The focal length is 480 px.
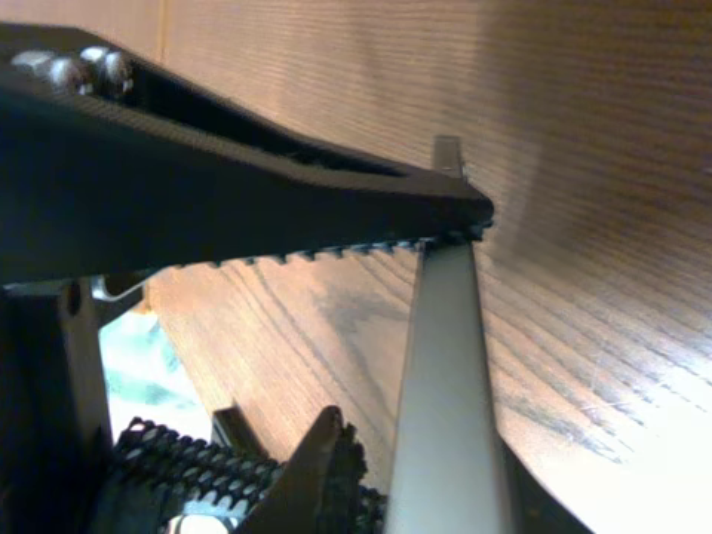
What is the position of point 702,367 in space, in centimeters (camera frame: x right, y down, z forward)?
(10.3, 3.0, 13.7)

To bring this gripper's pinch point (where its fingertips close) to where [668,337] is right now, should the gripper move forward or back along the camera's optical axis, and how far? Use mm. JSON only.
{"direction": "forward", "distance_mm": 49}

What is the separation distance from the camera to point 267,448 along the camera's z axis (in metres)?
0.41

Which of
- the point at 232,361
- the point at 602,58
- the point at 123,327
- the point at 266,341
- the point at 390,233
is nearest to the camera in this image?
the point at 390,233

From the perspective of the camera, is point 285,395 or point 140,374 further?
point 140,374

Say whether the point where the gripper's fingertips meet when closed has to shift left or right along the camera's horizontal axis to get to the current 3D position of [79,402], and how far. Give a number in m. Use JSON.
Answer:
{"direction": "left", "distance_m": 0.062}

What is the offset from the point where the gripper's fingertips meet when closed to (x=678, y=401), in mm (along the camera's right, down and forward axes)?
(95, 7, 48)

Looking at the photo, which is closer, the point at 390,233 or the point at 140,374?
the point at 390,233

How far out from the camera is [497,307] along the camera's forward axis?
0.20 metres

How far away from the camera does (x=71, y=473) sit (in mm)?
107

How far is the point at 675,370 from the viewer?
0.469 ft

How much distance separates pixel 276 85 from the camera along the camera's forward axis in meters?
0.36

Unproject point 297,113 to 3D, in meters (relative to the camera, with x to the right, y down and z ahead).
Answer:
(-0.041, -0.108, 0.339)

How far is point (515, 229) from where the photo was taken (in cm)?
19.0

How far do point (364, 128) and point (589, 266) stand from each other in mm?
155

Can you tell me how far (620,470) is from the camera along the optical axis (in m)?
0.16

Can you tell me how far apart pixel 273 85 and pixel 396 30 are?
0.15 metres

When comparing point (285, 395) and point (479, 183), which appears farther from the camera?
point (285, 395)

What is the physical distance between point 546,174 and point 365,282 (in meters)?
0.13

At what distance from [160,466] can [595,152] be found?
0.537 feet

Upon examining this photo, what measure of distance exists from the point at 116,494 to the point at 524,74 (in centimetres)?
19.0

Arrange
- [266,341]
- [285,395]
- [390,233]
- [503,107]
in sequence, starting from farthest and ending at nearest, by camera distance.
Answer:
[266,341] → [285,395] → [503,107] → [390,233]

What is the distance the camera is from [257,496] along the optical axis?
4.59 inches

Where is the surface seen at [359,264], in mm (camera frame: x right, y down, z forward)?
(3, -1, 281)

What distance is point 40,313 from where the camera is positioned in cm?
9.2

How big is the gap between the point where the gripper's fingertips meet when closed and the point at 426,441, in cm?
3.3

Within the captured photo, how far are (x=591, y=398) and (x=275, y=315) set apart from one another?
26.0cm
